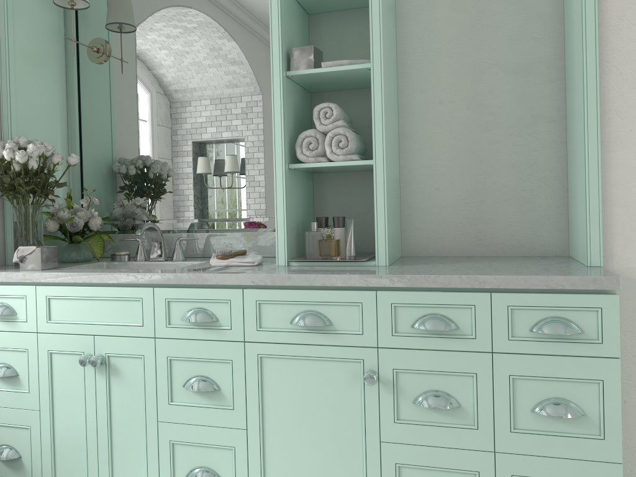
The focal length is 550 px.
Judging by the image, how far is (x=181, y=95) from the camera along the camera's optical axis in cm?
305

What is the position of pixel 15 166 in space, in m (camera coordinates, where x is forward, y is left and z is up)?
(2.58, 1.42, 0.23)

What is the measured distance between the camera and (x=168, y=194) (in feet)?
10.1

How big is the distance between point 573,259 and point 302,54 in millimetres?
1490

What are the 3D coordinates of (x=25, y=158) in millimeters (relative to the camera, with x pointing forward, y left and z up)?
(2551, 1358, 263)

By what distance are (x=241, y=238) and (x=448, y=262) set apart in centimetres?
112

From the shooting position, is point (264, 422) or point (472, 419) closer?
point (472, 419)

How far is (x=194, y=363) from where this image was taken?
2258 mm

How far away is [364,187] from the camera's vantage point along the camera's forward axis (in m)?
2.78

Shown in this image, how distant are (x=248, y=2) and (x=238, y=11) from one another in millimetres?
67

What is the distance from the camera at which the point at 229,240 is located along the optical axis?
2967 millimetres

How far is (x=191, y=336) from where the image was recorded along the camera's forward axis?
2.25 meters

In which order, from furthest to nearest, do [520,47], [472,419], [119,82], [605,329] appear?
[119,82] > [520,47] > [472,419] > [605,329]

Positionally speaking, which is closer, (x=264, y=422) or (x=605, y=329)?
(x=605, y=329)

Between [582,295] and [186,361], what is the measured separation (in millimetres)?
1528

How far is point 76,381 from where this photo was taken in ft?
7.93

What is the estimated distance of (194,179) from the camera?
3033 millimetres

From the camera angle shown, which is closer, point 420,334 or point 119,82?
point 420,334

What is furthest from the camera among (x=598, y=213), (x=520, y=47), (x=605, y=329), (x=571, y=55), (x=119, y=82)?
(x=119, y=82)

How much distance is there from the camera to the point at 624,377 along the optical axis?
2.09m

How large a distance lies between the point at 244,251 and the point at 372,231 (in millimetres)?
645

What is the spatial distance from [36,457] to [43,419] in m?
0.18

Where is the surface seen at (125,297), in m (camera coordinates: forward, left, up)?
(2.34, 0.82, -0.35)
